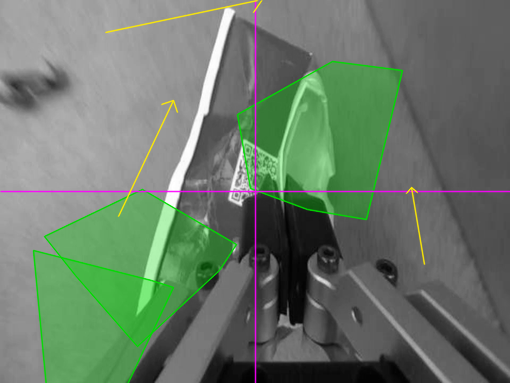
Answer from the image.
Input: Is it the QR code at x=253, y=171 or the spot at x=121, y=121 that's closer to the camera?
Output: The QR code at x=253, y=171
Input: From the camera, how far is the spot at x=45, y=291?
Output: 212 mm
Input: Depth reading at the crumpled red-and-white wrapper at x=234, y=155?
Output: 157 mm
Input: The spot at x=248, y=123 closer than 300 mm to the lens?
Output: Yes
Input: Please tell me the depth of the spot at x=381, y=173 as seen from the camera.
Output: 285 mm
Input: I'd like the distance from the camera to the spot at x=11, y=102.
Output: 258 mm
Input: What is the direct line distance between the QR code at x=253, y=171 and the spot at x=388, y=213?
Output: 201 mm
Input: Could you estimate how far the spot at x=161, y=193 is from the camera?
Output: 232 mm
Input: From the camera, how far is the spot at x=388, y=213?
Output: 286 mm
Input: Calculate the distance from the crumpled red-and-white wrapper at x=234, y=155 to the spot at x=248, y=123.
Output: 17 mm
